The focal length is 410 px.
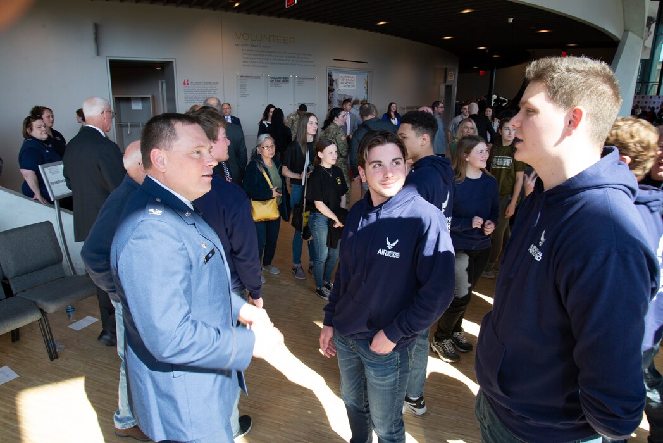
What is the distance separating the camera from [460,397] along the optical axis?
274 centimetres

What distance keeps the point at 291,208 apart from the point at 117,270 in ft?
12.2

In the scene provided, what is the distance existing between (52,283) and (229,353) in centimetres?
284

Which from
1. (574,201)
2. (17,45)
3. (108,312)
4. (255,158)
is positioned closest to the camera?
(574,201)

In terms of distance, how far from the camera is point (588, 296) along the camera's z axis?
0.96 meters

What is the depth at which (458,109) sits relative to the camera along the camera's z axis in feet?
58.3

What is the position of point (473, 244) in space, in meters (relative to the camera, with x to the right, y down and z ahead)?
(1.01, 0.16, 2.93)

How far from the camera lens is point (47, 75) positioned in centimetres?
719

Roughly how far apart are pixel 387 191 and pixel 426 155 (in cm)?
94

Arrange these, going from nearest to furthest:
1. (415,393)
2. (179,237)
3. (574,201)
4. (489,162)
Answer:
(574,201) < (179,237) < (415,393) < (489,162)

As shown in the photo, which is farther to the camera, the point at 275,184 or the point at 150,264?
the point at 275,184

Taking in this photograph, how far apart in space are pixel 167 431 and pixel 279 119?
692 centimetres

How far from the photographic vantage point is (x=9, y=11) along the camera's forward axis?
262 inches

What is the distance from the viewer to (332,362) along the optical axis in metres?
3.16

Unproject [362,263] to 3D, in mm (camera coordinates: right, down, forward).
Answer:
(131, 179, 1748)

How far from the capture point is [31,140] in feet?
14.9

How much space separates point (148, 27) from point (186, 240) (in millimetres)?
8340

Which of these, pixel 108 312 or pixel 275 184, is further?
pixel 275 184

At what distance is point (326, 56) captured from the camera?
1080 centimetres

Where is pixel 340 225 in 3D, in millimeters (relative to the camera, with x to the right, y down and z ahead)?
(79, 38, 3801)

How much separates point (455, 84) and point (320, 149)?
568 inches

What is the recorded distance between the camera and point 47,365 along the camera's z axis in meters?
3.08

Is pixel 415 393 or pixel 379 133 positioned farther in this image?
pixel 415 393
